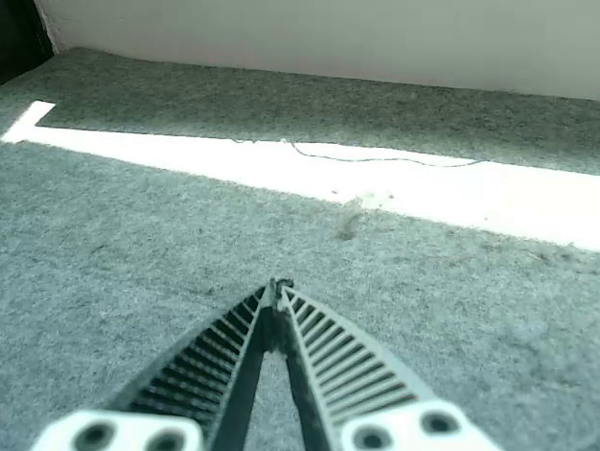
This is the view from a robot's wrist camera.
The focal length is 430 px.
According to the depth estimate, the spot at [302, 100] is 42.2 centimeters from the camera.
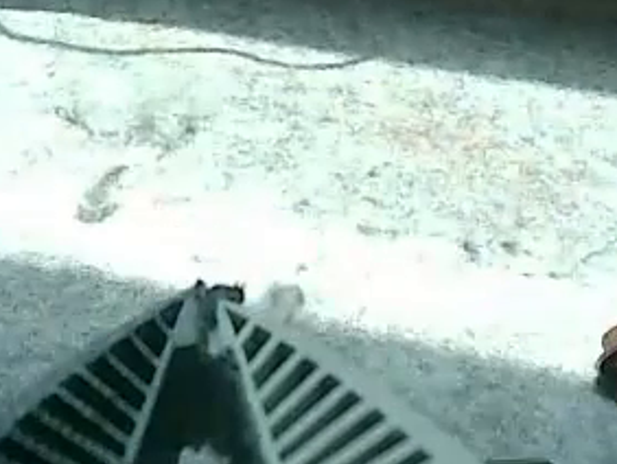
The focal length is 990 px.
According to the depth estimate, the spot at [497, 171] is 34.7 centimeters from the camera.
